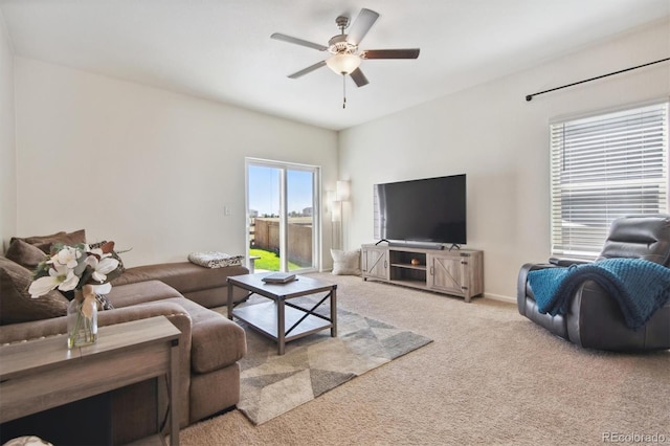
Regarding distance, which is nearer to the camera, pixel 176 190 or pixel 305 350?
pixel 305 350

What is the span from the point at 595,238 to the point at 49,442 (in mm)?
4282

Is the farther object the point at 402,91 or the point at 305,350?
the point at 402,91

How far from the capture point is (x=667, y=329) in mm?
2209

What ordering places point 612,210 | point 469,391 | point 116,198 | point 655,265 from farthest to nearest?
point 116,198 → point 612,210 → point 655,265 → point 469,391

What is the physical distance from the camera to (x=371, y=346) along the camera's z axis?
2500 millimetres

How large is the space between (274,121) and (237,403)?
4383 mm

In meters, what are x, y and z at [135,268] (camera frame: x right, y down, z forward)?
(-2.30, 0.52, 3.62)

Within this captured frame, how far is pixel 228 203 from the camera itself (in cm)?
466

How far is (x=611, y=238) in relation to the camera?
2.86 metres

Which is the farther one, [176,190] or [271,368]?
[176,190]

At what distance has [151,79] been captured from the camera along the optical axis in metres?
3.71

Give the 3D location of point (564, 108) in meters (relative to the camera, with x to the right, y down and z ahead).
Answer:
(2.46, -1.23, 3.36)

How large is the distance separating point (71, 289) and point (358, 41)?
7.89 feet

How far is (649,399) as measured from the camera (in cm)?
174

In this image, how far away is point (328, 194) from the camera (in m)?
5.96

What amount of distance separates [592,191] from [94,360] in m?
4.16

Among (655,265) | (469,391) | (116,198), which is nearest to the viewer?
(469,391)

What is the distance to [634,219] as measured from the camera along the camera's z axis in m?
2.73

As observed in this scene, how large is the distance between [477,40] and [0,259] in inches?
152

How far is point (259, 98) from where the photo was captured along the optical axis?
4383 millimetres

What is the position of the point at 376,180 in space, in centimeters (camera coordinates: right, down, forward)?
(71, -73, 543)

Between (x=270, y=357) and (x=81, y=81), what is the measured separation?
3669mm
